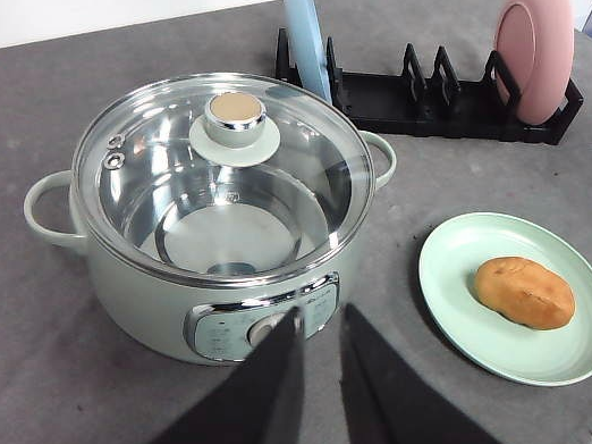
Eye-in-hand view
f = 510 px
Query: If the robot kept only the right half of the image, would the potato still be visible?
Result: yes
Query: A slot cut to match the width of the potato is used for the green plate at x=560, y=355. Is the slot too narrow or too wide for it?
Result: too narrow
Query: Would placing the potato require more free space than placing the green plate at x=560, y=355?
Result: no
